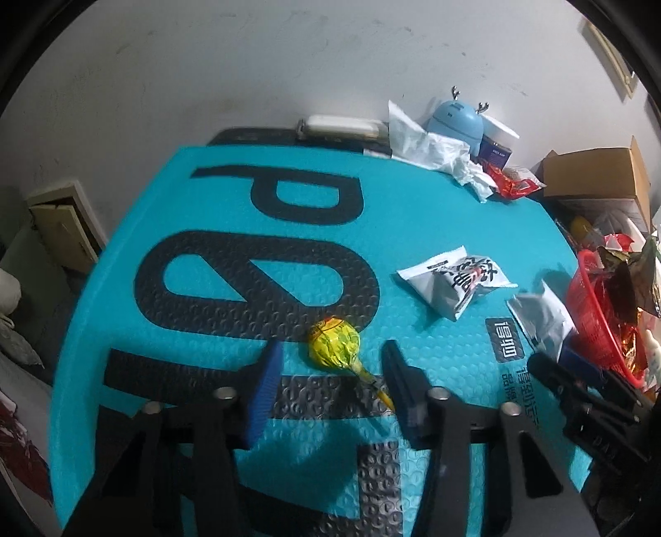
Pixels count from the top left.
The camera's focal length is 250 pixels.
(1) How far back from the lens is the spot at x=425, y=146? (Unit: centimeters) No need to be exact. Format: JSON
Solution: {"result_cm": 28}
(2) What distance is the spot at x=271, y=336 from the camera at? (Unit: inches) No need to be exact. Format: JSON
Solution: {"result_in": 6}
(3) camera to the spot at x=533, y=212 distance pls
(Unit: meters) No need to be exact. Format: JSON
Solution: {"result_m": 0.31}
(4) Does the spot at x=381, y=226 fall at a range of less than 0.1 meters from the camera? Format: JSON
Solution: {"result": false}
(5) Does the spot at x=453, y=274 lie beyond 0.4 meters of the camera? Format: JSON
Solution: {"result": false}
